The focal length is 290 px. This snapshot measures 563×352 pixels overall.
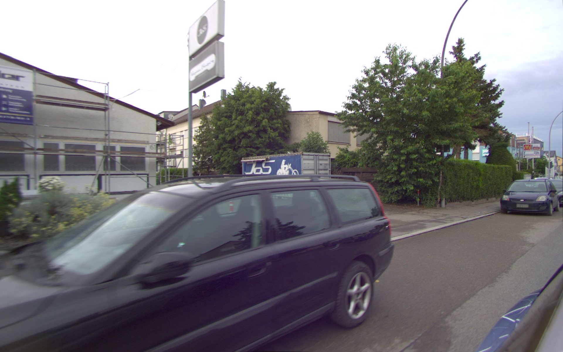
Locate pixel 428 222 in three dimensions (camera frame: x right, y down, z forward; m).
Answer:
(4.73, 1.50, 9.13)

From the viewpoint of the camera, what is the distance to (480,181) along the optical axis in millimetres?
16506

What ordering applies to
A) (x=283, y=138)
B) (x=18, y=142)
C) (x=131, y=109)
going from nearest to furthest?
(x=18, y=142)
(x=131, y=109)
(x=283, y=138)

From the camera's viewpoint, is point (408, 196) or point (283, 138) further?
point (283, 138)

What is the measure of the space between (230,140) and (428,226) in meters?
17.8

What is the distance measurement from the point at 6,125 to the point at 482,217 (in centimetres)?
1862

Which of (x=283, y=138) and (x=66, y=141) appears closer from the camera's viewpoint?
(x=66, y=141)

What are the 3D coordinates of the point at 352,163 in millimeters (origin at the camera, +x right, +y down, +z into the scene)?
(4316, -525, 16725)

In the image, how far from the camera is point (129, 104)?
1455cm

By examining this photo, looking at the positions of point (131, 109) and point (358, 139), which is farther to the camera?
point (358, 139)

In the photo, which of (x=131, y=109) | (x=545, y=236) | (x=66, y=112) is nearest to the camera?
(x=545, y=236)

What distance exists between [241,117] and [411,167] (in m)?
13.2

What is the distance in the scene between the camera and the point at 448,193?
44.6 ft

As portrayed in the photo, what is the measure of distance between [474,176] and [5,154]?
22035 mm

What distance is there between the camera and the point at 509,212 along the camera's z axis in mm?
12617

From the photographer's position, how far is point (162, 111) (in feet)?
163

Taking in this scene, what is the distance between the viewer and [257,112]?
2249cm

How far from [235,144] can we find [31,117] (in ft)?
42.6

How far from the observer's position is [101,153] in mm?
12849

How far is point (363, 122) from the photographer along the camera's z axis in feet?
49.3

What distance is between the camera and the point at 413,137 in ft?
43.8

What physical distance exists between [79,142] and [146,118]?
10.4 feet

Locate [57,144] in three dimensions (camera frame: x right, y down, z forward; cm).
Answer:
(-960, -119, 1271)
